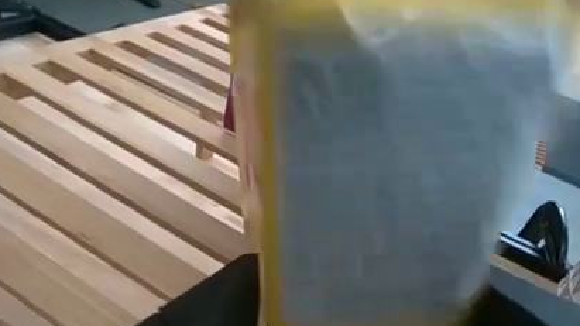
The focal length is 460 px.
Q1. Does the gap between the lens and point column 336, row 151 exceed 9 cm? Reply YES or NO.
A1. NO

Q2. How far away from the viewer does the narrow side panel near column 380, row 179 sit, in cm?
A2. 6.7

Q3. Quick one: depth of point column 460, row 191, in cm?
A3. 7.0

